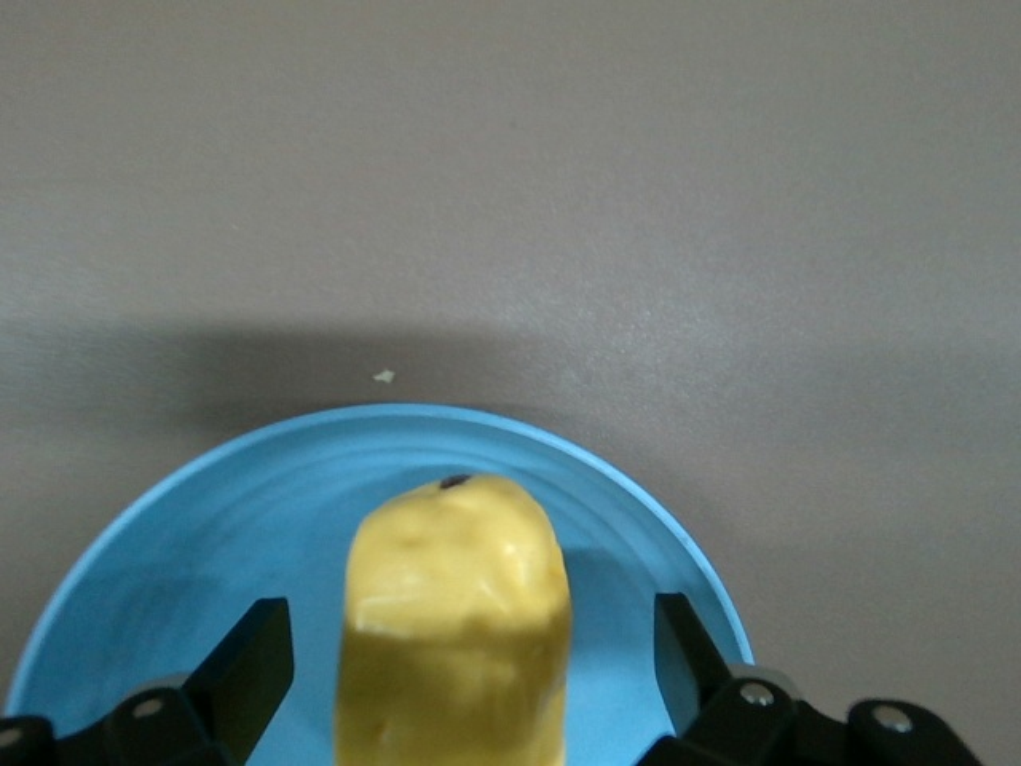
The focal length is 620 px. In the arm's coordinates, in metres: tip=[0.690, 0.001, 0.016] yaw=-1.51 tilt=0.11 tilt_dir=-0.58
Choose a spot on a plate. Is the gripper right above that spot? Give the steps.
Plate: at (257, 519)
Going straight down, the gripper lands at: (473, 610)
Offset right in the picture ≈ -0.059 m
Offset up in the picture ≈ 0.023 m
Picture right, in the arm's axes = (cos(yaw), sin(yaw)) = (cos(-1.51), sin(-1.51)) = (0.061, -0.998)
Picture up, in the arm's axes = (-sin(yaw), cos(yaw)) = (0.998, 0.061)
Move = offset right × picture right + offset up × picture up = -0.059 × (0.061, -0.998) + 0.023 × (0.998, 0.061) = (0.019, 0.060) m
New position = tip + move = (0.690, 0.001) + (0.019, 0.060) = (0.709, 0.061) m
Length of the move = √(0.019² + 0.060²) = 0.063 m
Lined up (within 0.02 m)? 0.063 ≥ 0.02, so no
